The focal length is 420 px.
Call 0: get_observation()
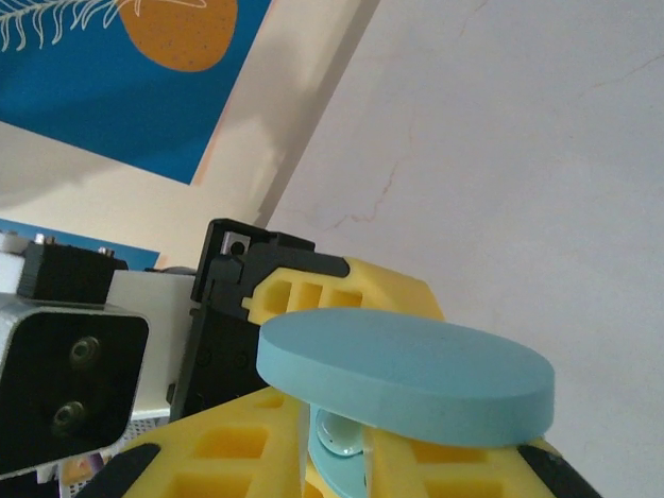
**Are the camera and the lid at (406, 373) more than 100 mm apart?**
Nope.

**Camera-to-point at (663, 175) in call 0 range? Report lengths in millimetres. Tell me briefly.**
About 331 mm.

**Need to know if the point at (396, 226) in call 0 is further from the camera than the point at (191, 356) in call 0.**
Yep.

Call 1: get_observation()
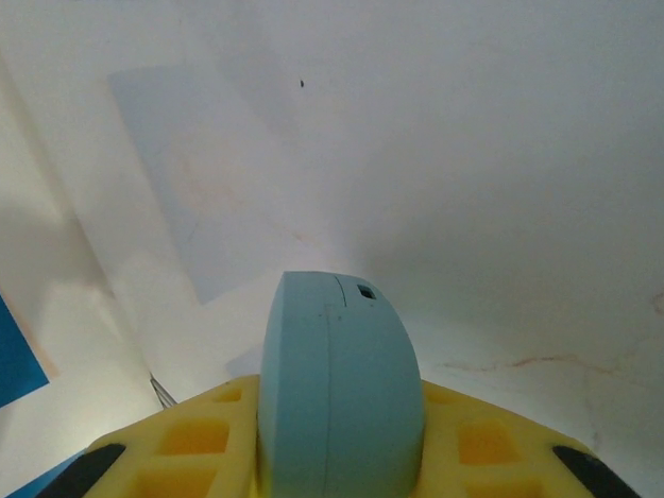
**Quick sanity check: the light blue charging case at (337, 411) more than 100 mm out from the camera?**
Nope.

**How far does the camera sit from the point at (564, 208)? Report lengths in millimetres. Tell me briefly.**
About 70 mm from the camera.

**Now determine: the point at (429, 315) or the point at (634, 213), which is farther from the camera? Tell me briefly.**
The point at (429, 315) is the more distant one.

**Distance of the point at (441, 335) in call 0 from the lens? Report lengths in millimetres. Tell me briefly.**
Maybe 88 mm.

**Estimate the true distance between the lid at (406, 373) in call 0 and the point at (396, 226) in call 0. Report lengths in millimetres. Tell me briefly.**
They're about 449 mm apart.

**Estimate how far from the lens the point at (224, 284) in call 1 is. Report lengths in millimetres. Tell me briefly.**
About 218 mm.

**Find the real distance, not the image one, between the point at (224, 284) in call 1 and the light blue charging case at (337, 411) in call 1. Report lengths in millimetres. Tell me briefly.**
Around 163 mm.

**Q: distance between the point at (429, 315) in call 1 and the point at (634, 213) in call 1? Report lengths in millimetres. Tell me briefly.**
53 mm

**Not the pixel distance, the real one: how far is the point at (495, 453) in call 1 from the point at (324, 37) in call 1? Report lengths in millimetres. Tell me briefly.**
Somewhere around 92 mm.

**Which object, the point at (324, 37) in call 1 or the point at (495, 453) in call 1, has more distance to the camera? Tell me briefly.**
My answer is the point at (324, 37) in call 1.

